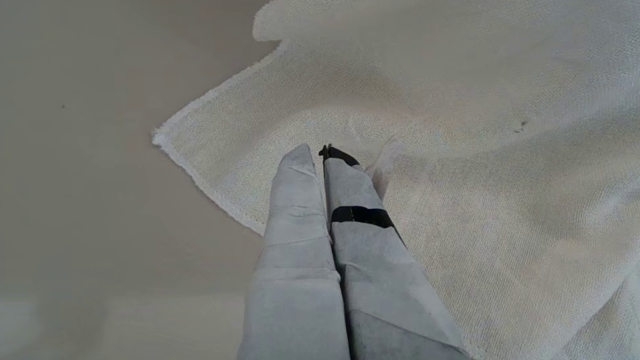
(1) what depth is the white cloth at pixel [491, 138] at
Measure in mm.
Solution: 185 millimetres
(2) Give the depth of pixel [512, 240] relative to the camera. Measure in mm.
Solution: 198 millimetres
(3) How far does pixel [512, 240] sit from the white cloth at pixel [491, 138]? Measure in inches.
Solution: 1.9 inches
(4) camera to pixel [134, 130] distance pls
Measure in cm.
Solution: 22.2 centimetres
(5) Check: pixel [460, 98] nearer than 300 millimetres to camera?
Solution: yes
